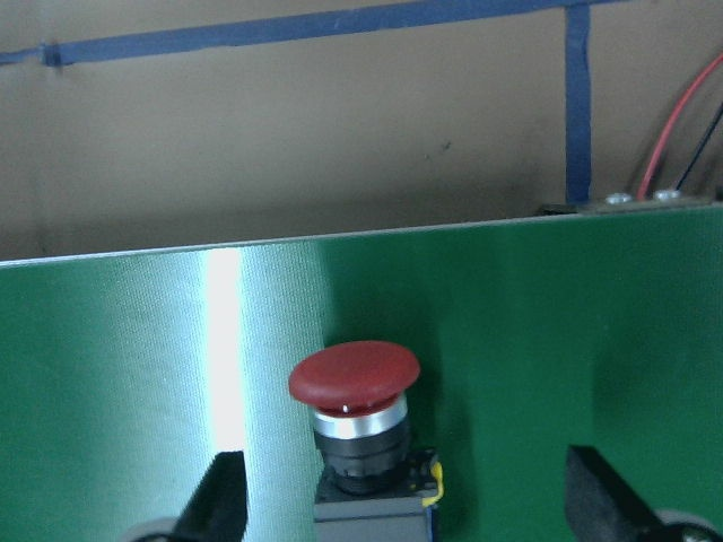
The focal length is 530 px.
**Hey, is the red button seen at (359,375) within 2 cm of your fingertips right now? (yes/no)**
no

